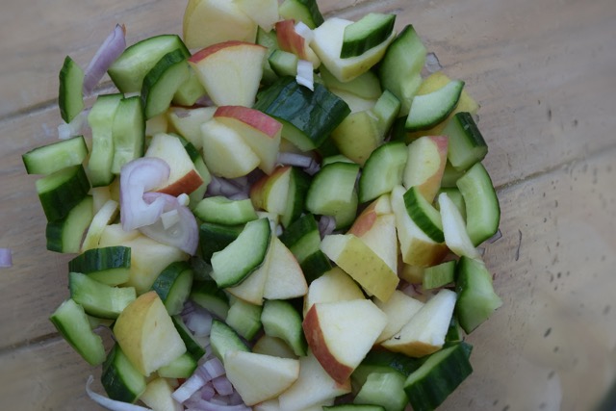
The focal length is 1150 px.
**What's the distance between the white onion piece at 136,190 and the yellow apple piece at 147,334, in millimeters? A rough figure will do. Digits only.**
55

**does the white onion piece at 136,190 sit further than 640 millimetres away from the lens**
No.

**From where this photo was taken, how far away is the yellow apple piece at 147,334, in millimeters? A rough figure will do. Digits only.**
432

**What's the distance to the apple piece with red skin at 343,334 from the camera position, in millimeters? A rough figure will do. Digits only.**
433

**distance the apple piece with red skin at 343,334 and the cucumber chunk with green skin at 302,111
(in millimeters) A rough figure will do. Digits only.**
88

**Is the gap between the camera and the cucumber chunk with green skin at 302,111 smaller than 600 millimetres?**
Yes.

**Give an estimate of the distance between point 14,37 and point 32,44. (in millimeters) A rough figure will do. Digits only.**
8

